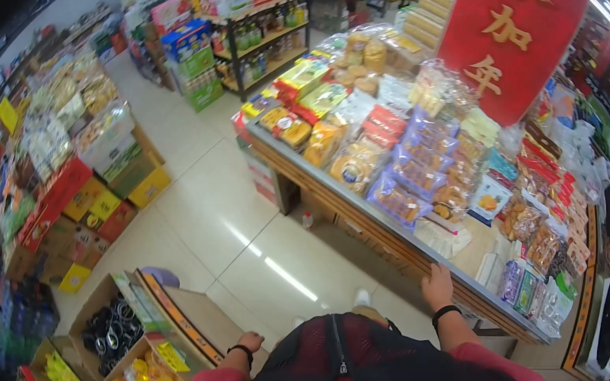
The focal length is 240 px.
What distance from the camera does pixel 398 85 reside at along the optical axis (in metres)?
0.862

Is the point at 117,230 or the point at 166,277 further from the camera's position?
the point at 117,230

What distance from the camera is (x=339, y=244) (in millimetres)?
1457

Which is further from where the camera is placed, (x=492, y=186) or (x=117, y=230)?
(x=117, y=230)

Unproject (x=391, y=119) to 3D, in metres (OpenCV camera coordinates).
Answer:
(0.308, -0.255, 0.799)

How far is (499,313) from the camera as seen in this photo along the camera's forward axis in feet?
1.856

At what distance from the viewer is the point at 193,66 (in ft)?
5.126

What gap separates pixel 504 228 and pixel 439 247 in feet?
1.070

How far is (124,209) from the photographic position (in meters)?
1.349

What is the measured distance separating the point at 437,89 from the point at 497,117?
352mm

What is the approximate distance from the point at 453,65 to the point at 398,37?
13.77 inches

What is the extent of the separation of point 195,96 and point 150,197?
932 millimetres

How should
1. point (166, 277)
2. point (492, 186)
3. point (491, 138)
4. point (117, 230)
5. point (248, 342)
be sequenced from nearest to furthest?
1. point (248, 342)
2. point (492, 186)
3. point (491, 138)
4. point (166, 277)
5. point (117, 230)

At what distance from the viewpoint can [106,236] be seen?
1270mm

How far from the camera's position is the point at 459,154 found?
78.1 cm

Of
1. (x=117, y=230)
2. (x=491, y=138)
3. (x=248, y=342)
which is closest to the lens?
(x=248, y=342)

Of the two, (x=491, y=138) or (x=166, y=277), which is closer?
(x=491, y=138)

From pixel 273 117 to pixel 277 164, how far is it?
0.200m

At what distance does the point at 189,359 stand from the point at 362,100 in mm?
1024

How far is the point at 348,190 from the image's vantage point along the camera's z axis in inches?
29.95

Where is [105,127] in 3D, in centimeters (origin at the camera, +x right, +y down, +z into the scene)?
(-110.4, -33.7, 95.4)

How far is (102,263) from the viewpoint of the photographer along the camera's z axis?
1232 millimetres

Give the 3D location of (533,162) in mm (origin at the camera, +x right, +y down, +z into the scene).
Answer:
(941, -108, 653)
